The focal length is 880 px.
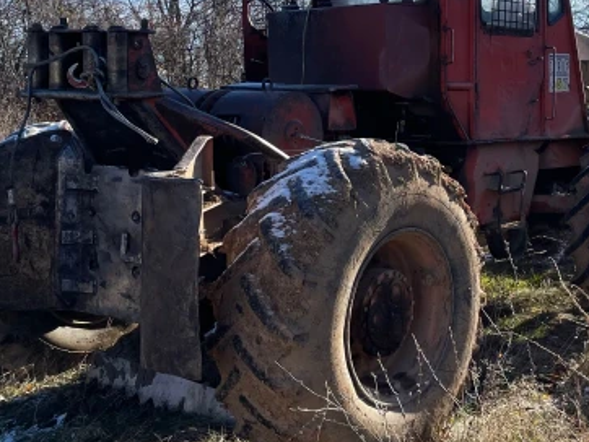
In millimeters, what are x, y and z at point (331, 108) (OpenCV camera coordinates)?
(210, -646, 4987)

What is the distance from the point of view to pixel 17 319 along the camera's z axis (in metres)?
5.08

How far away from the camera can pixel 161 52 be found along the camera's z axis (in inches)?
585

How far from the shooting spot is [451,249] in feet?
14.1

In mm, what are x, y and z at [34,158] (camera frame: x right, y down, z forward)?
(-1316, -331, 4662)

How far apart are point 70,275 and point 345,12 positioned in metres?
2.26

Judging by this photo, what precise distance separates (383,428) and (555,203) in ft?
8.94

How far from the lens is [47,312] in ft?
16.9

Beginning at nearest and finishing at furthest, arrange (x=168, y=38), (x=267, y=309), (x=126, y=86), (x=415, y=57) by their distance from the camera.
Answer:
(x=267, y=309) → (x=126, y=86) → (x=415, y=57) → (x=168, y=38)

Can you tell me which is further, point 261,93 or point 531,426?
point 261,93

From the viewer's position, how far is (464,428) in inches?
160

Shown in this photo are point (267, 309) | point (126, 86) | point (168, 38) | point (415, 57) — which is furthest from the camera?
point (168, 38)

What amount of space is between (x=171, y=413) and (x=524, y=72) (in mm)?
3096

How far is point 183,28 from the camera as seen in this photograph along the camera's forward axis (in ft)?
49.9

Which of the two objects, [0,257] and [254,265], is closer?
[254,265]

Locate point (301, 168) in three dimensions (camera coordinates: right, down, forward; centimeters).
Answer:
(3, -22, 369)

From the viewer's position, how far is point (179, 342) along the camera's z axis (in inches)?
138

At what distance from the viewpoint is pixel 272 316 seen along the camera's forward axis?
11.4 ft

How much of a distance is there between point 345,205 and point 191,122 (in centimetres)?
116

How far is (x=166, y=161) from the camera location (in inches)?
179

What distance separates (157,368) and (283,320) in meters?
0.54

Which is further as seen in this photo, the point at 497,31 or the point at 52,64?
the point at 497,31

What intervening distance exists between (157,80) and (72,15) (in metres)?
12.6
